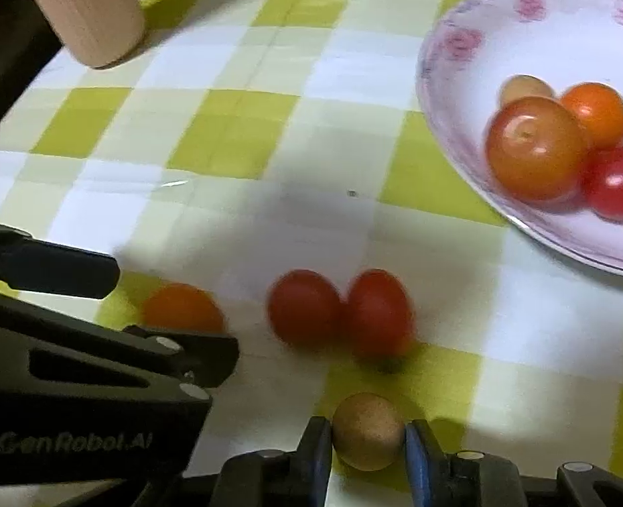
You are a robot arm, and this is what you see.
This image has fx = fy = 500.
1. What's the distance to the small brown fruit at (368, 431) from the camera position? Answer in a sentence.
The camera sees the small brown fruit at (368, 431) at a depth of 13.2cm.
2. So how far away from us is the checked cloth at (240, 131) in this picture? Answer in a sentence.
Measured from the camera, the checked cloth at (240, 131) is 24.8cm away.
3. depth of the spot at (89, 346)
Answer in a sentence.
The camera's distance to the spot at (89, 346) comes out to 10.2cm.
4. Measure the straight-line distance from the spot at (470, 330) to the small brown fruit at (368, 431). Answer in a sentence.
Measured in 3D, the distance from the spot at (470, 330) to the small brown fruit at (368, 431) is 6.9cm.
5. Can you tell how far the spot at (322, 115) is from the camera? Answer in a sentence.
The depth of the spot at (322, 115) is 24.3cm.
